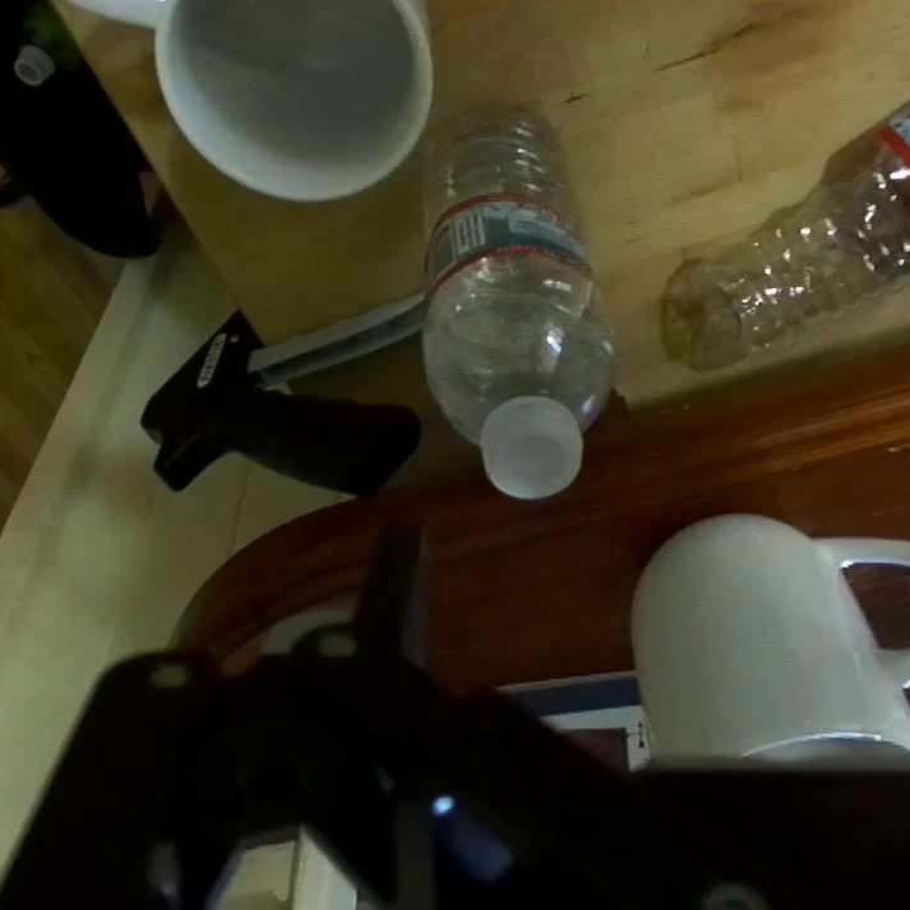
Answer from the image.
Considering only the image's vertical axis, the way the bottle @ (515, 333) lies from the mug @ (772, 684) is up.
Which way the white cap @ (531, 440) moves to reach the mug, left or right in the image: right.
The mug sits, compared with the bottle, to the right in the photo.
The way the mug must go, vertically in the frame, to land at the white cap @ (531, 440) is up.
